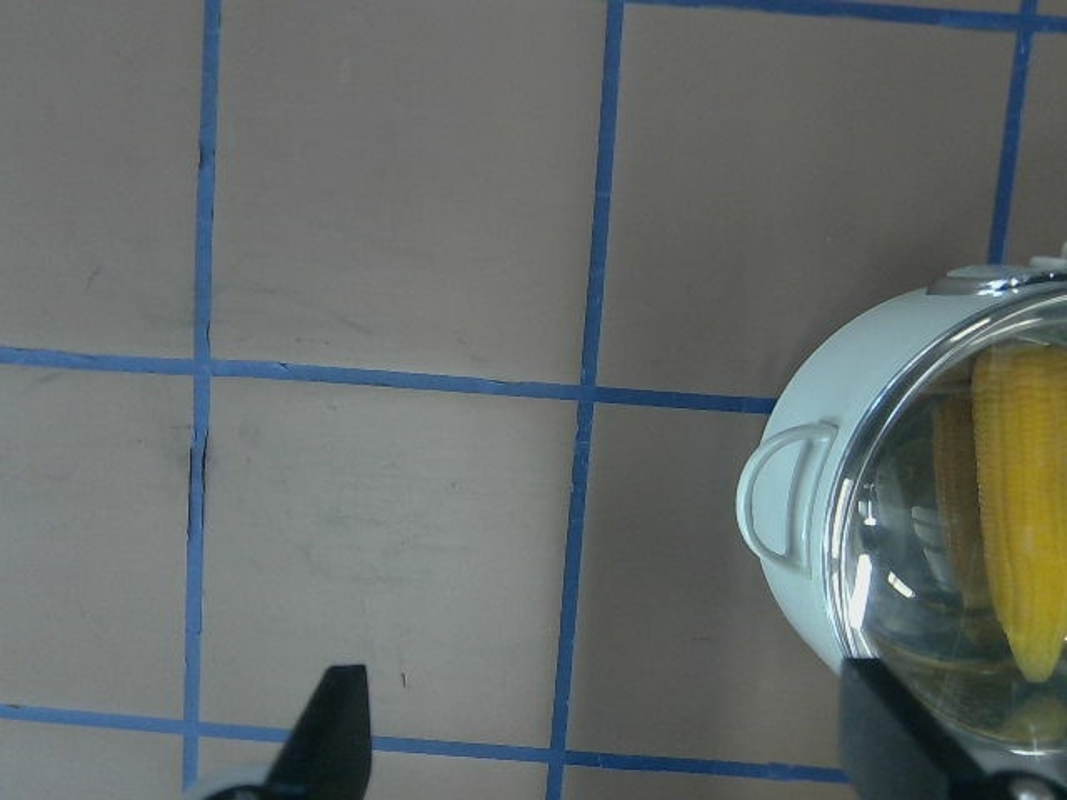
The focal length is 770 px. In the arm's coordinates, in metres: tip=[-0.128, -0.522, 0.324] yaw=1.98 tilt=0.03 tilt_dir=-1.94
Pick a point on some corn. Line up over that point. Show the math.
Corn: at (1021, 379)
Spot straight below the gripper: (569, 450)
Gap right in the picture ~ 0.224 m
Gap up in the picture ~ 0.048 m
Picture right, in the arm's axes = (cos(yaw), sin(yaw)) = (cos(1.98), sin(1.98)) = (-0.398, 0.917)
Picture up, in the arm's axes = (-sin(yaw), cos(yaw)) = (-0.917, -0.398)
Move = gap right * picture right + gap up * picture up = 0.224 * (-0.398, 0.917) + 0.048 * (-0.917, -0.398) = (-0.133, 0.186) m
Target = tip + move = (-0.128, -0.522) + (-0.133, 0.186) = (-0.261, -0.336) m
Distance to move = sqrt((-0.133)**2 + 0.186**2) = 0.229 m
Already lined up (within 0.02 m)? 0.229 >= 0.02, so no
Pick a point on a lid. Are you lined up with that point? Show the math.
Lid: at (946, 542)
Spot straight below the gripper: (569, 450)
Gap right in the picture ~ 0.214 m
Gap up in the picture ~ -0.048 m
Picture right, in the arm's axes = (cos(yaw), sin(yaw)) = (cos(1.98), sin(1.98)) = (-0.398, 0.917)
Picture up, in the arm's axes = (-sin(yaw), cos(yaw)) = (-0.917, -0.398)
Move = gap right * picture right + gap up * picture up = 0.214 * (-0.398, 0.917) + (-0.048) * (-0.917, -0.398) = (-0.041, 0.215) m
Target = tip + move = (-0.128, -0.522) + (-0.041, 0.215) = (-0.169, -0.307) m
Distance to move = sqrt((-0.041)**2 + 0.215**2) = 0.219 m
Lined up (within 0.02 m)? 0.219 >= 0.02, so no
